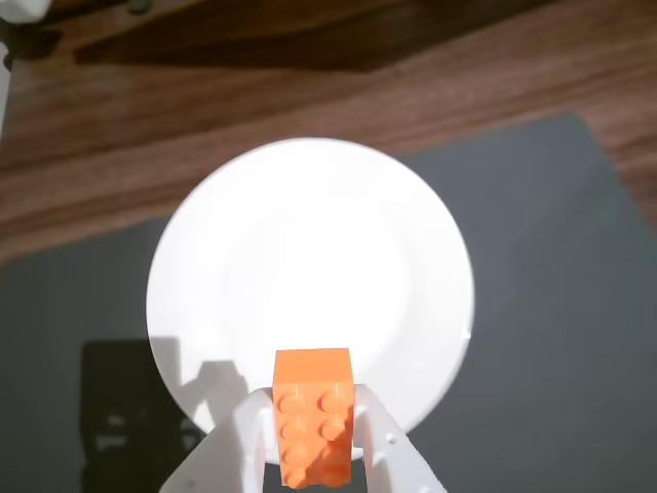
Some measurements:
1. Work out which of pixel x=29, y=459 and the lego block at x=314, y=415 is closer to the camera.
The lego block at x=314, y=415 is closest.
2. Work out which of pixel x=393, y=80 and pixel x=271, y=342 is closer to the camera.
Pixel x=271, y=342 is closest.
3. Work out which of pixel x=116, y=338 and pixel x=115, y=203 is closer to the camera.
Pixel x=116, y=338 is closest.
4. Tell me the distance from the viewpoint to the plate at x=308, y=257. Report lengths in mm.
I'd estimate 213 mm.
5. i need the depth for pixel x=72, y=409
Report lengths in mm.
It's roughly 196 mm from the lens.
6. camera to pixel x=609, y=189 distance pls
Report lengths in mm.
Around 209 mm.
